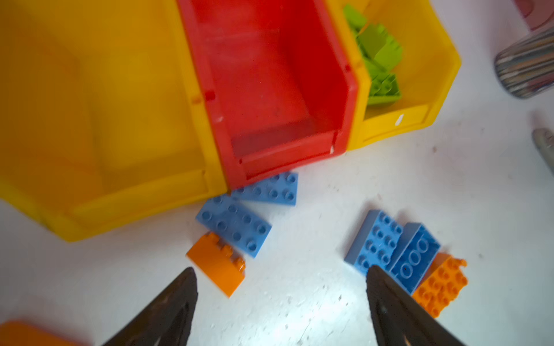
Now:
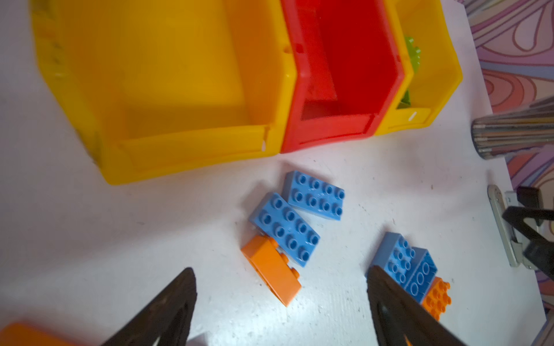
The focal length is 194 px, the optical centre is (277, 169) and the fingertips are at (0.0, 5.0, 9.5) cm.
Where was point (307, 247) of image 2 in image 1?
[255, 237]
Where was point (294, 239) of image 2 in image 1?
[237, 231]
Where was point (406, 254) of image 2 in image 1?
[391, 231]
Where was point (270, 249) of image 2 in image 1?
[207, 244]
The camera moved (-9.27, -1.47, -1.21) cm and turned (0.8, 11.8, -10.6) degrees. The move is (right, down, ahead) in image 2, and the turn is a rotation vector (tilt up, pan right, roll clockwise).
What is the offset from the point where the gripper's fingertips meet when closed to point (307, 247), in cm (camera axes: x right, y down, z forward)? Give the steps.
In image 1: (255, 237)
Lens distortion: small
With the camera's turn undone = (255, 237) rotated by (-0.8, -11.8, 10.6) degrees = (200, 234)
Disparity in x = 200 − 307 = -107 px
Pixels from centre = 200 − 277 = -77 px
Depth = (focal length × move right − pixels from centre × move ahead) / disparity = (194 × (-9.27) − (-77) × (-1.21)) / (-107) = (-1798.38 − 93.17) / (-107) = -1891.55 / (-107) = 17.7 cm
Right of the camera ≈ 2.7 cm
Down from the camera ≈ 6.6 cm
From the fingertips = (right, down, depth) − fingertips = (2.7, 6.6, 17.7) − (0.0, 5.0, 9.5) = (2.7, 1.6, 8.2) cm
Between the fingers? no
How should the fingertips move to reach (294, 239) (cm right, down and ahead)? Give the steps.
In image 1: (237, 231)
Lens distortion: small
With the camera's turn undone = (237, 231) rotated by (-0.8, -11.8, 10.6) degrees = (181, 226)
Disparity in x = 181 − 294 = -113 px
Pixels from centre = 181 − 277 = -96 px
Depth = (focal length × move right − pixels from centre × move ahead) / disparity = (194 × (-9.27) − (-96) × (-1.21)) / (-113) = (-1798.38 − 116.16) / (-113) = -1914.54 / (-113) = 16.9 cm
Right of the camera ≈ 1.4 cm
Down from the camera ≈ 5.8 cm
From the fingertips = (right, down, depth) − fingertips = (1.4, 5.8, 16.9) − (0.0, 5.0, 9.5) = (1.4, 0.8, 7.4) cm
Between the fingers? no
